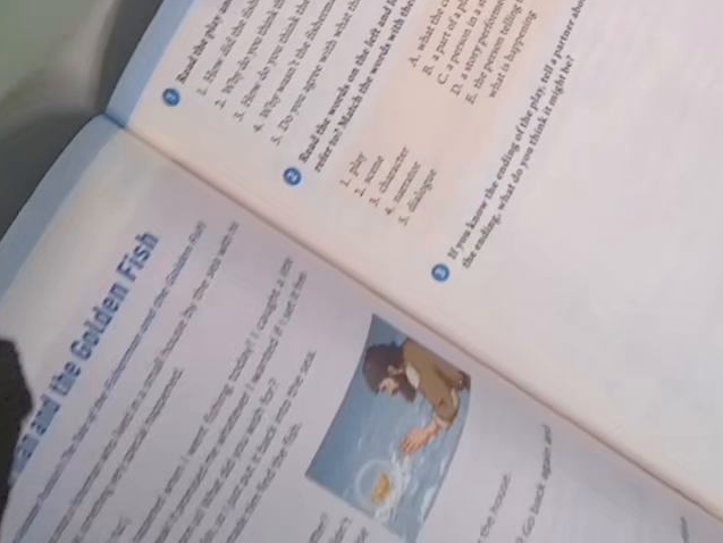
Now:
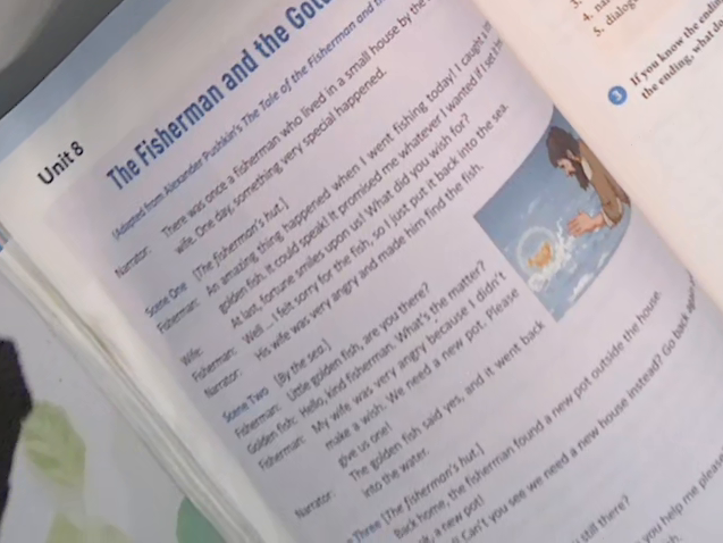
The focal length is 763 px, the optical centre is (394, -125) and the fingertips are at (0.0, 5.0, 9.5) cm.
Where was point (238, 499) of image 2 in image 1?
out of view
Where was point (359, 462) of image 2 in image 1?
out of view
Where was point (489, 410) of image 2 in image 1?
out of view
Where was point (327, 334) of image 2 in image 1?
out of view
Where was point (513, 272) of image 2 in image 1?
[358, 513]
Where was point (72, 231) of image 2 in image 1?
out of view
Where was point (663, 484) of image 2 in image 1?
out of view
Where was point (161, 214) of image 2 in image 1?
out of view
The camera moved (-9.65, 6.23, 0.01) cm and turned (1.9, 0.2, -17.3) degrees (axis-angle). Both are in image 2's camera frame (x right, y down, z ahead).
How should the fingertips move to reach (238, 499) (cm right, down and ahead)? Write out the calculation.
Match in image 1: out of view, so can't triangulate
Depth ≈ 23.8 cm
Right of the camera ≈ -4.9 cm
Down from the camera ≈ 18.2 cm
From the fingertips = (right, down, depth) - fingertips = (-4.9, 18.2, 23.8) - (0.0, 5.0, 9.5) = (-4.9, 13.2, 14.3) cm
Would the fingertips close on that exact spot? no
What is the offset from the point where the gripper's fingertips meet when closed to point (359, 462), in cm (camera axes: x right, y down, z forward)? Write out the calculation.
Match in image 1: out of view, so can't triangulate
Depth ≈ 23.7 cm
Right of the camera ≈ -1.1 cm
Down from the camera ≈ 17.1 cm
From the fingertips = (right, down, depth) - fingertips = (-1.1, 17.1, 23.7) - (0.0, 5.0, 9.5) = (-1.1, 12.1, 14.2) cm
Would the fingertips close on that exact spot? no
